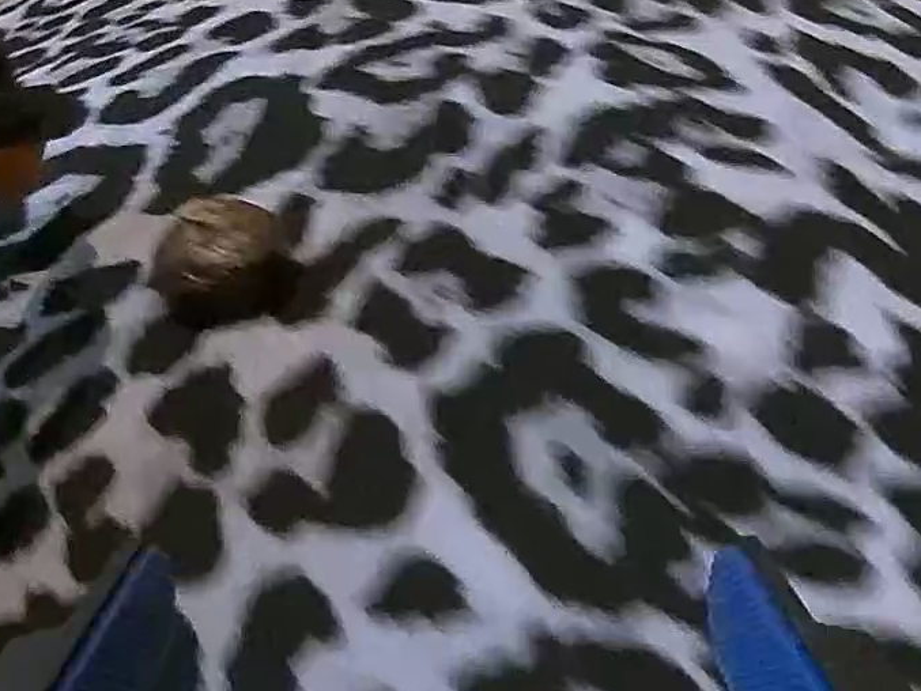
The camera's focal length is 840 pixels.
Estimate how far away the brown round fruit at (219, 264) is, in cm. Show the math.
Real size ≈ 3.8 cm
Edge pixels: (191, 323), (250, 203)
Apparent size = √((250 − 191)² + (323 − 203)²) = 134 px
Depth = focal length × real size ÷ apparent size = 840 × 3.8 ÷ 134 = 23.8 cm
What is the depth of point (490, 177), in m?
0.258
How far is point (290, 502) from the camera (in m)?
0.187
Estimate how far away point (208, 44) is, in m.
0.361
